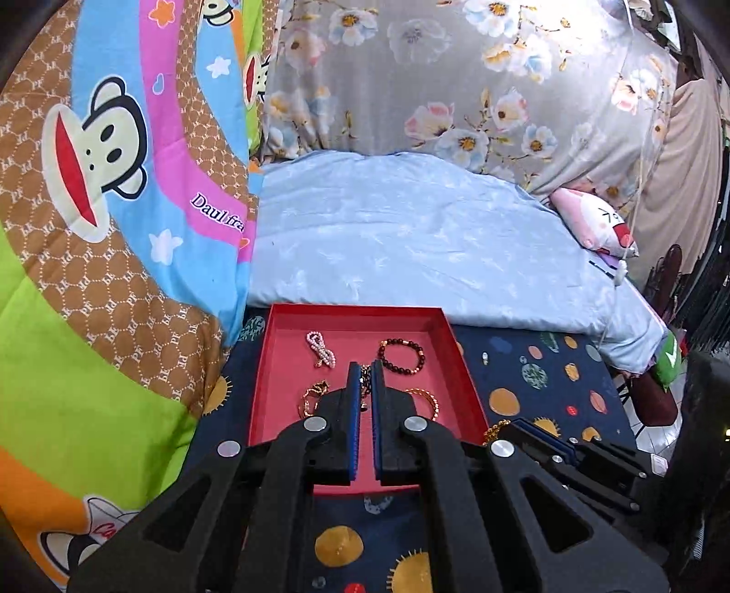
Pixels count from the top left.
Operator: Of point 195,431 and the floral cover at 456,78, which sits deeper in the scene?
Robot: The floral cover at 456,78.
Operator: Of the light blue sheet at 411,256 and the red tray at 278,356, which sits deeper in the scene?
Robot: The light blue sheet.
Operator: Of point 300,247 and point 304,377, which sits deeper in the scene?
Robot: Point 300,247.
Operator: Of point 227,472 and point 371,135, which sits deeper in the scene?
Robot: Point 371,135.
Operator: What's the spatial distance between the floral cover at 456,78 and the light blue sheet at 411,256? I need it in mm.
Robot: 777 millimetres.
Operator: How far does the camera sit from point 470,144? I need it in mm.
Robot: 948 millimetres.
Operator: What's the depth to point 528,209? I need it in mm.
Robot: 953 millimetres.
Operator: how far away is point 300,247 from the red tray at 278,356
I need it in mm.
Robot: 210 millimetres.
